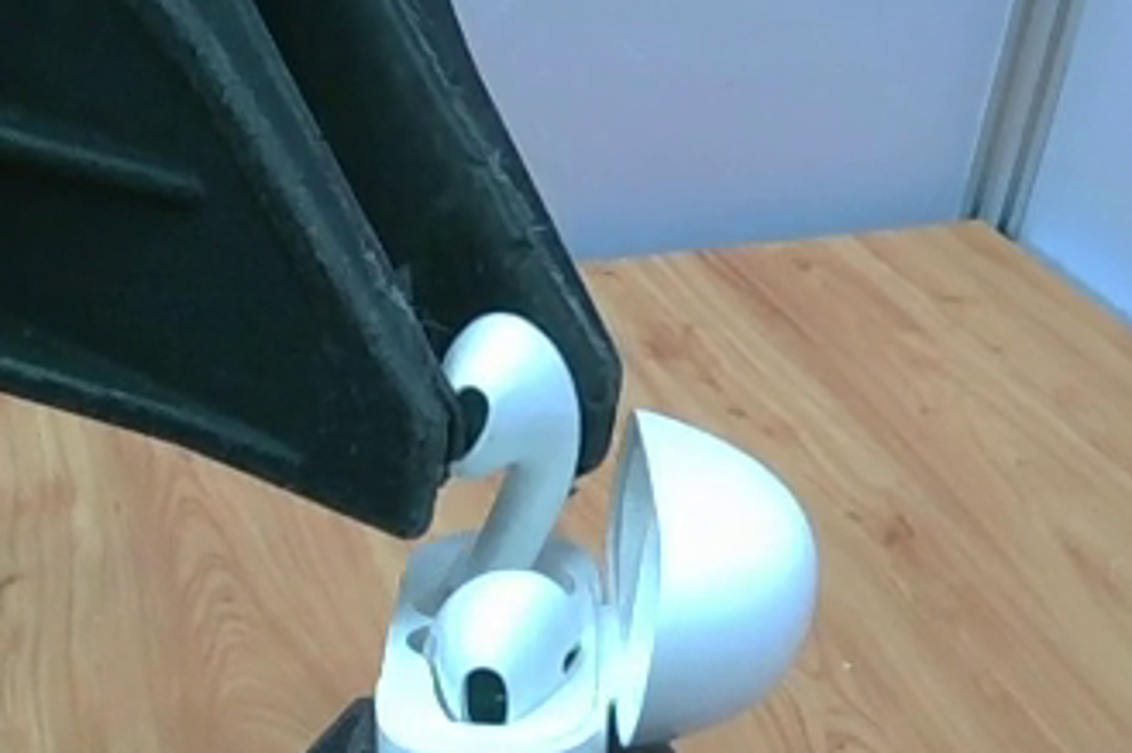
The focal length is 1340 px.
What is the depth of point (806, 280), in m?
0.803
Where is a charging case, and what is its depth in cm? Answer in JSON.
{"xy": [696, 613], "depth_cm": 11.0}
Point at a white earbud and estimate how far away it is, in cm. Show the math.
Location: (507, 637)
Endpoints: (428, 648), (579, 648)
Apparent size = 579 - 428 = 151 px
Actual size ≈ 1.3 cm
Distance = focal length × actual size / apparent size = 1340 × 1.3 / 151 = 11.5 cm
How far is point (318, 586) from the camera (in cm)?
55.1
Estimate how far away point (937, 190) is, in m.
0.901
